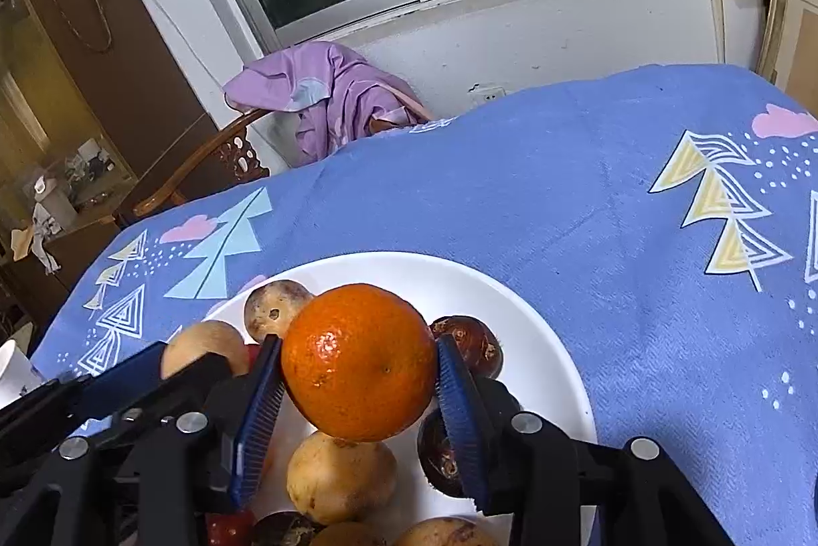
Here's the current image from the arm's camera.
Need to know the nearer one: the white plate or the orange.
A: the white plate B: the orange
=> B
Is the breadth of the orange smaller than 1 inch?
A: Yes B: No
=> B
